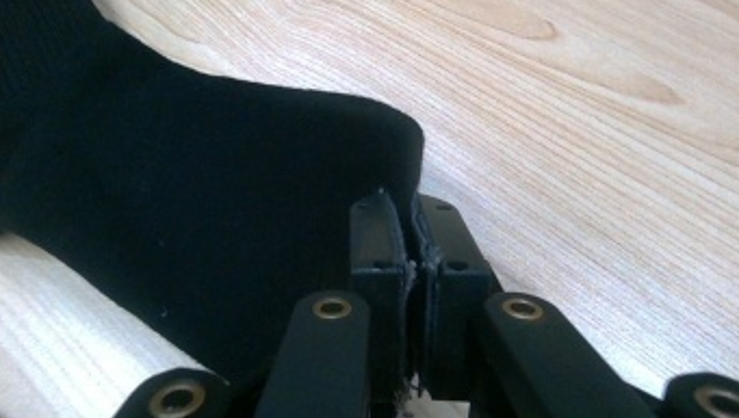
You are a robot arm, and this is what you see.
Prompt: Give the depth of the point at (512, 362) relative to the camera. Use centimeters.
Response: Estimated at 6.1 cm.

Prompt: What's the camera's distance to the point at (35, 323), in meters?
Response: The point at (35, 323) sits about 0.141 m away.

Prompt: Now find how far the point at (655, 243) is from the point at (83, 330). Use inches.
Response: It's about 7.2 in.

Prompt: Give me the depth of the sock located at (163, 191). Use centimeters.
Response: Somewhere near 15.1 cm.

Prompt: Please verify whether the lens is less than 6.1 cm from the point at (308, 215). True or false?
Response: False

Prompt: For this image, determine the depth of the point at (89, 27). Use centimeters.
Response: Somewhere near 18.0 cm.

